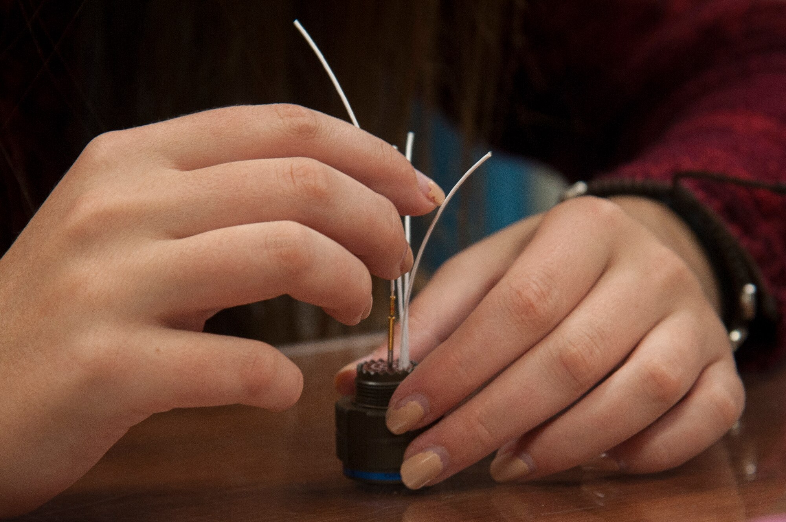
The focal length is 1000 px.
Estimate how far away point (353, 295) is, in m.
0.228
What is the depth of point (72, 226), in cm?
22.1
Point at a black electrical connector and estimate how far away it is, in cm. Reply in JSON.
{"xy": [370, 425], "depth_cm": 24.7}
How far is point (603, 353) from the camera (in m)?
0.257
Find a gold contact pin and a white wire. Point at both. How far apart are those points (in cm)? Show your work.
Gold contact pin: at (390, 331), depth ≈ 26.5 cm
White wire: at (419, 256), depth ≈ 27.3 cm
Offset across the image ≈ 2.1 cm
Depth offset = 27.3 - 26.5 = 0.8 cm
Straight-line distance = √(offset across the image² + depth offset²) = √(2.1² + 0.8²) = 2.2 cm
